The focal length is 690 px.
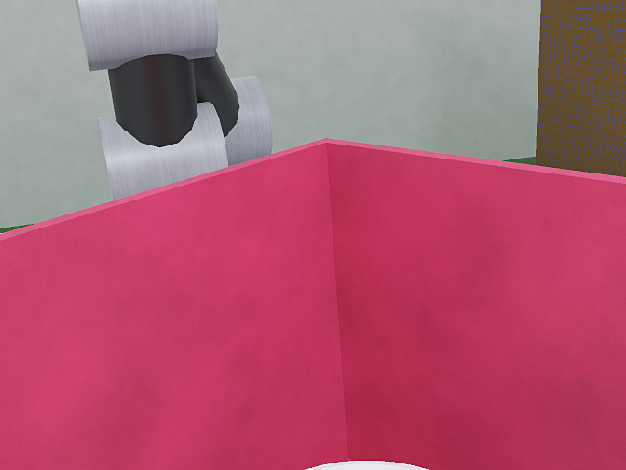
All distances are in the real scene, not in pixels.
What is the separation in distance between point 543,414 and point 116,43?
0.38 m

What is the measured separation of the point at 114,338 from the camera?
12.70 inches

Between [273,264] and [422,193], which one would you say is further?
[273,264]

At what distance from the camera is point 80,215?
0.981ft

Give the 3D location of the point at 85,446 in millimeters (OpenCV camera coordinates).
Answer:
(-108, 100, 323)

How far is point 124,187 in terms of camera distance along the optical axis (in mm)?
565

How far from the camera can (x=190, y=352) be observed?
35.7 cm

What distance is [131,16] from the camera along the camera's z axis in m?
0.50

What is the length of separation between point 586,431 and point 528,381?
33mm

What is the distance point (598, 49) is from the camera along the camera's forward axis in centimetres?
96.8

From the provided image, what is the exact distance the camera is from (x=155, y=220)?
326mm

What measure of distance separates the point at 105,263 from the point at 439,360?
0.19m

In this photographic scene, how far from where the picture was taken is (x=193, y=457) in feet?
1.22

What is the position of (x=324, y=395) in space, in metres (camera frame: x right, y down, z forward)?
(0.007, 0.102, 0.441)

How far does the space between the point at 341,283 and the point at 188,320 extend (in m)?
0.11

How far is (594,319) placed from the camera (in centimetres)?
31.0

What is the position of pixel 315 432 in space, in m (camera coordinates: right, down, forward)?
(0.001, 0.125, 0.441)

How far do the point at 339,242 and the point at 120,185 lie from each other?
23.3 centimetres

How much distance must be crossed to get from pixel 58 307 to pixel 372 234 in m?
0.17
